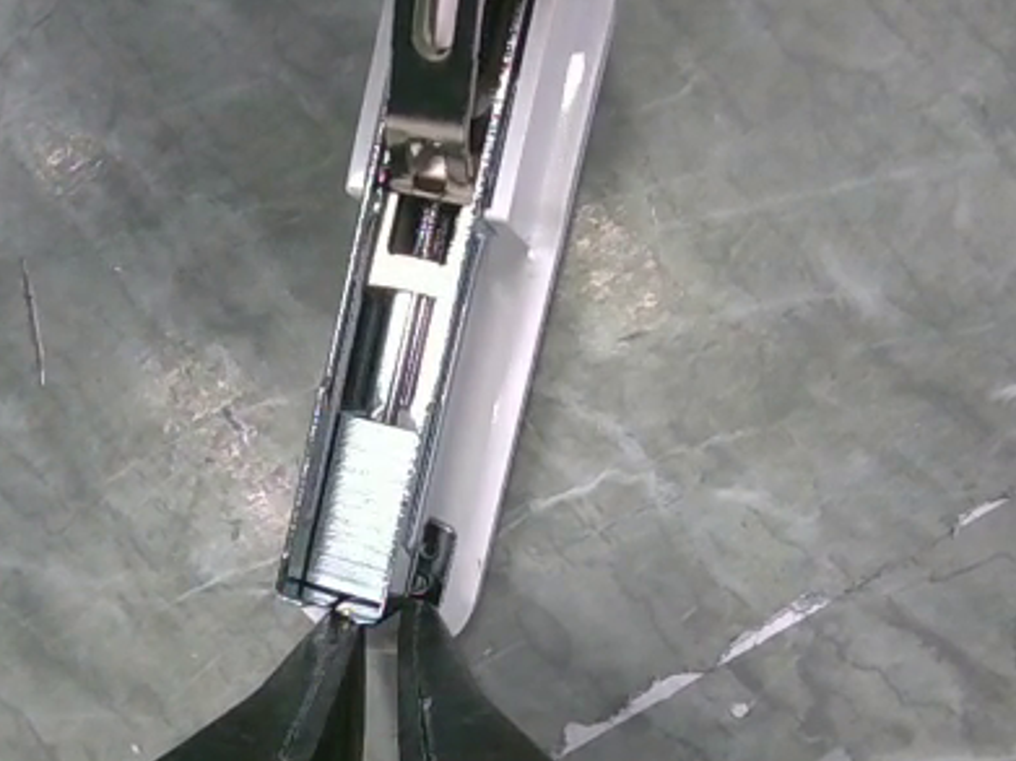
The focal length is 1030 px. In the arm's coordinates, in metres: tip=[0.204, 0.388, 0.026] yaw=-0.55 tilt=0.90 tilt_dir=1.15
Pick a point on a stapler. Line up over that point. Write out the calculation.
Stapler: at (492, 40)
Where the gripper would land: (380, 630)
Offset right in the image: about 0.018 m
Offset up in the image: about 0.078 m
Image right, in the arm's axes = (cos(yaw), sin(yaw)) = (cos(-0.55), sin(-0.55)) = (0.853, -0.523)
Image up, in the arm's axes = (-sin(yaw), cos(yaw)) = (0.523, 0.853)
Move = offset right * image right + offset up * image up = 0.018 * (0.853, -0.523) + 0.078 * (0.523, 0.853) = (0.056, 0.057) m
New position = tip + move = (0.204, 0.388) + (0.056, 0.057) = (0.260, 0.445) m
Length of the move = sqrt(0.056^2 + 0.057^2) = 0.080 m
Lined up before the move (within 0.02 m)? 0.080 >= 0.02, so no
